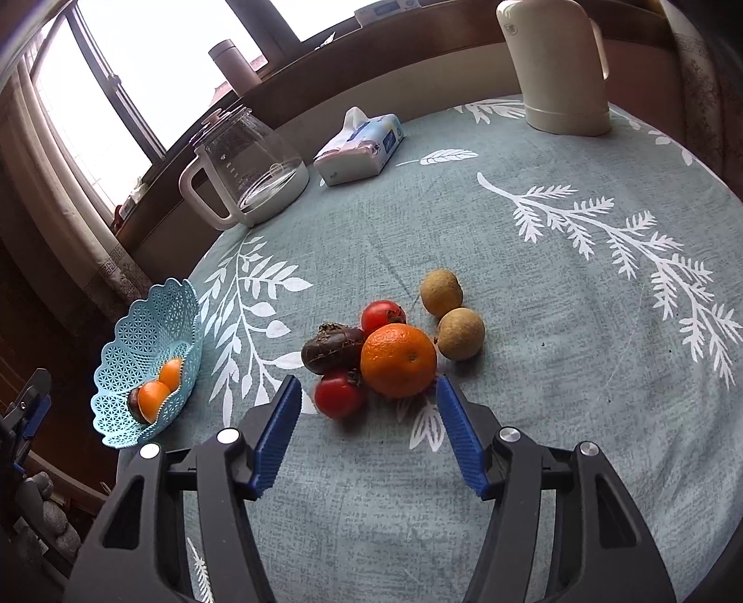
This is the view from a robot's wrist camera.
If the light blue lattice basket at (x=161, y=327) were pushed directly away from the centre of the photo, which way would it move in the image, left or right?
left
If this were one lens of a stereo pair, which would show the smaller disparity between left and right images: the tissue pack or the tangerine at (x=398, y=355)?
the tissue pack
